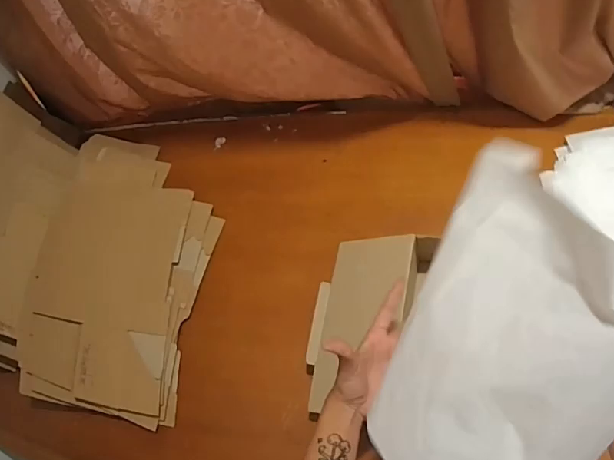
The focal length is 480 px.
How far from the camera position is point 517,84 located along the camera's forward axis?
74.4 centimetres

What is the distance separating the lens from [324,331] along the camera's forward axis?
0.692 m

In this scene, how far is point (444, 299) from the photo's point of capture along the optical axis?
0.309 meters

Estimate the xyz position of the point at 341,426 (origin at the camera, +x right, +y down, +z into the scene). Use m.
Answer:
(0.025, 0.206, 0.474)

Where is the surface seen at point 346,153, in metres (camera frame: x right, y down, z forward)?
(0.074, -0.147, 0.905)

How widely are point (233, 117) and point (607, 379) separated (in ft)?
3.043

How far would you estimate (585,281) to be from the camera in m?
0.218

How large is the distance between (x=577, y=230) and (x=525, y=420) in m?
0.111

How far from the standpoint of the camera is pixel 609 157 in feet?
2.355

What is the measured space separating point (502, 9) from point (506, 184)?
0.451 m

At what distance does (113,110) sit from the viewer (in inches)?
41.34

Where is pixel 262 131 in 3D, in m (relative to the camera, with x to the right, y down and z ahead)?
(-0.098, -0.199, 0.974)

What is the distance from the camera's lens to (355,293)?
0.724 meters

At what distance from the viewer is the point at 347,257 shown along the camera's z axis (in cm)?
74.7

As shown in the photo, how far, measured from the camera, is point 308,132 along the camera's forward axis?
946 mm
